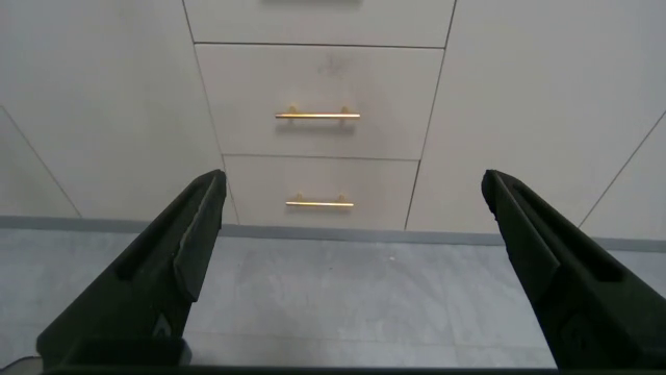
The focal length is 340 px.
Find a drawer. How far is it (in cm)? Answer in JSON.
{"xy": [262, 78], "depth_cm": 58.1}
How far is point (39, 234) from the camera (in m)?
0.957
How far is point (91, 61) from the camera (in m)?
0.577
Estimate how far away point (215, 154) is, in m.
0.701
